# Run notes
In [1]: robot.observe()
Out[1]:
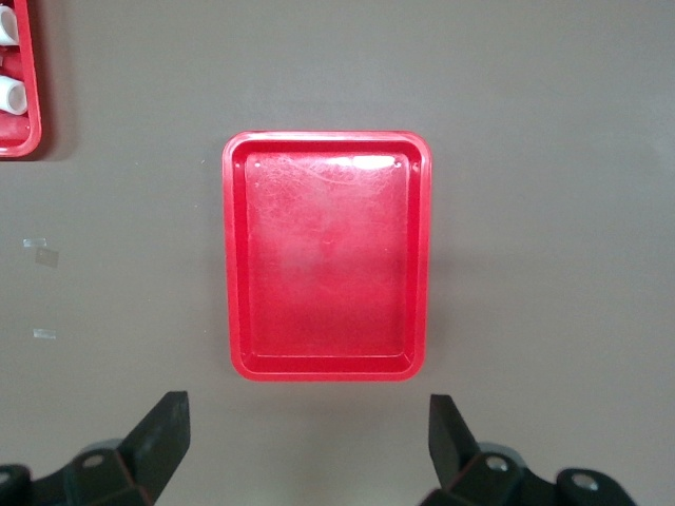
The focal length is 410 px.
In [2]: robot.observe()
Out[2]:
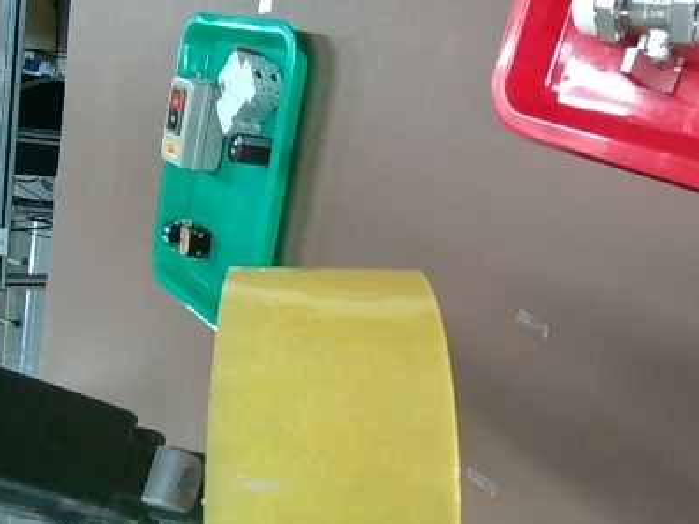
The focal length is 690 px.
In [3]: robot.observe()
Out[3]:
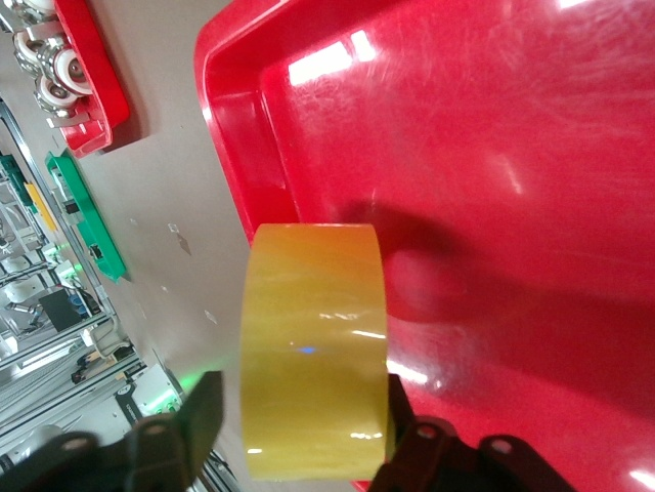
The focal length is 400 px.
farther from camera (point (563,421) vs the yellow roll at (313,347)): Point (563,421).
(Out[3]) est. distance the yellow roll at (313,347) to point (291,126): 14 centimeters.
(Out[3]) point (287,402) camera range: 13 centimeters.
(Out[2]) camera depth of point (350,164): 63 centimeters.
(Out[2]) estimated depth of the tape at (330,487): 14 centimeters.
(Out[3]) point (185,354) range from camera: 81 centimeters.
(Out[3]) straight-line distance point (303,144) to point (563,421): 18 centimeters.
